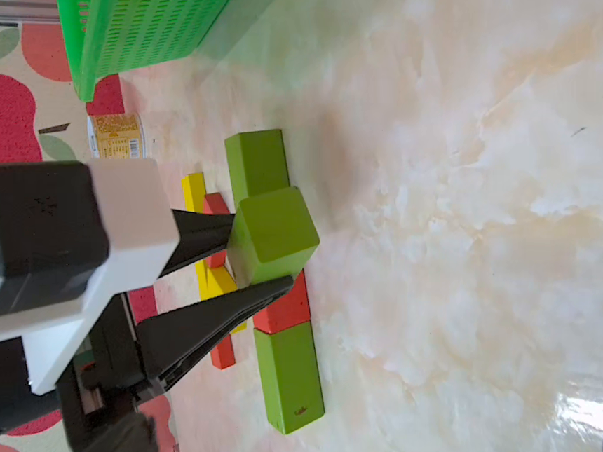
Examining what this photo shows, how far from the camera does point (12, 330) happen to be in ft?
0.548

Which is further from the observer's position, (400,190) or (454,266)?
(400,190)

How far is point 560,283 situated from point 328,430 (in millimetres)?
215

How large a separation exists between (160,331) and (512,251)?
0.144 metres

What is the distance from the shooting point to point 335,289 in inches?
11.27

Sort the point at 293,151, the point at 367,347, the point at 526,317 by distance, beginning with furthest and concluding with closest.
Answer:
the point at 293,151
the point at 367,347
the point at 526,317

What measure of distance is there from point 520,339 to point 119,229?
0.470ft

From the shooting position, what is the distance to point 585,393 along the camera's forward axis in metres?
0.150

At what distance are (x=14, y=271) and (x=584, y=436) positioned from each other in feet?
0.603

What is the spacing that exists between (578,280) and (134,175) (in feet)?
0.492

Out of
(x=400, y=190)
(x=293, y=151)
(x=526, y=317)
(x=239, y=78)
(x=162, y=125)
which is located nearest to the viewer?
(x=526, y=317)

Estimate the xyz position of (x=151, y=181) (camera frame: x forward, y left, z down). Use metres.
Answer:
(0.167, 0.048, -0.015)

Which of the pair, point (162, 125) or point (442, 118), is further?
point (162, 125)

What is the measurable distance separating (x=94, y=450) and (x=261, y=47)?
27.4 cm

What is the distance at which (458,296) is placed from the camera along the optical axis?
0.638 ft

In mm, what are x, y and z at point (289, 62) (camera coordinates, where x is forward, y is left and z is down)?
(290, 5, -96)

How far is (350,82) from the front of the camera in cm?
23.6

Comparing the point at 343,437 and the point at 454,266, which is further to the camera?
the point at 343,437

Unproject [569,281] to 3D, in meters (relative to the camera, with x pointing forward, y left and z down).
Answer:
(0.147, -0.090, 0.017)

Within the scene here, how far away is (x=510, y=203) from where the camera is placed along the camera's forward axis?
0.163m

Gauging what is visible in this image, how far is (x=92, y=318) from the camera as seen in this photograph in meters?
0.165

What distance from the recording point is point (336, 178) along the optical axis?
0.262 metres

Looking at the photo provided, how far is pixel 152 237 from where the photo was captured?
160mm
